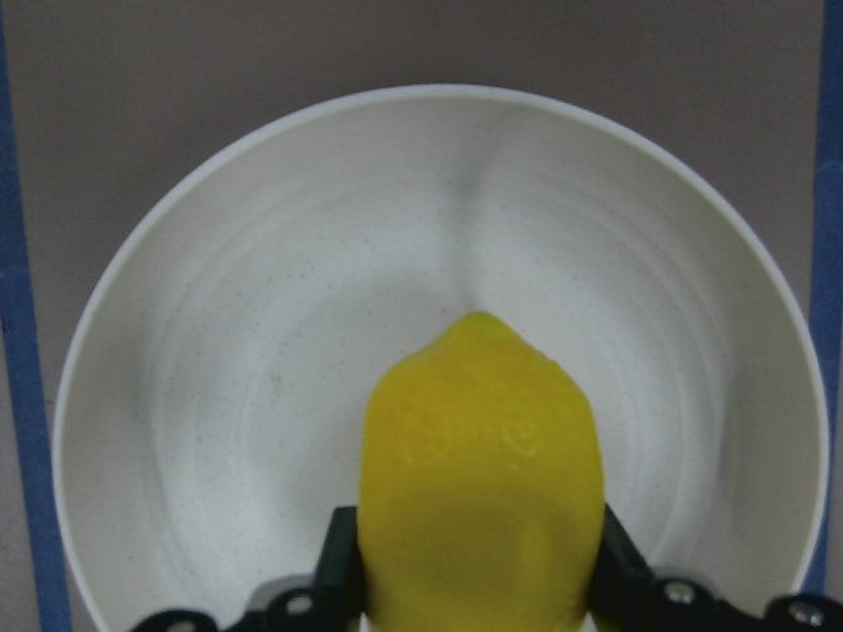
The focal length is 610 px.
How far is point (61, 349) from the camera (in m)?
0.178
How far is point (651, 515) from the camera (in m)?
0.182
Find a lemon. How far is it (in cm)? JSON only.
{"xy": [481, 507], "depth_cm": 12.2}
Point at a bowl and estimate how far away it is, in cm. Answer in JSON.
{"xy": [376, 216], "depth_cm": 16.7}
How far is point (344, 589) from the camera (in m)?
0.119
